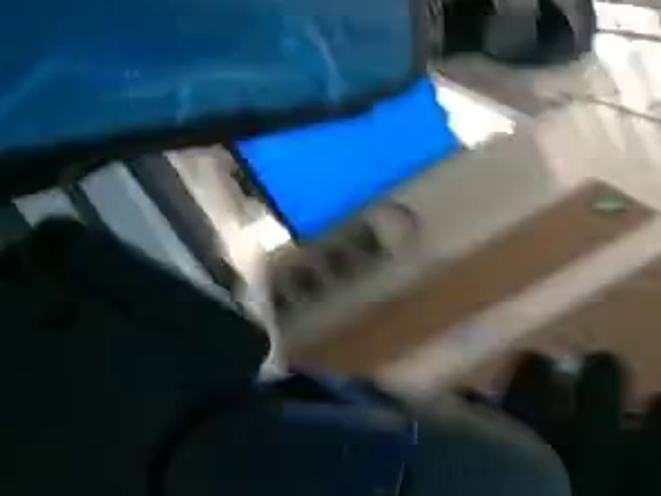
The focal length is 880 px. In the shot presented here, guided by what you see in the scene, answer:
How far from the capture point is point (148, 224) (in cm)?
123.8

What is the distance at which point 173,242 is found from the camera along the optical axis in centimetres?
130.1

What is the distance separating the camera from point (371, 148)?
1482 mm

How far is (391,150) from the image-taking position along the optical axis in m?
1.490

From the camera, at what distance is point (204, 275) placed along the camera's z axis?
1.368 m

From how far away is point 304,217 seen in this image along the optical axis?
1.501m

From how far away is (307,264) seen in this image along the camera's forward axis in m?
5.962
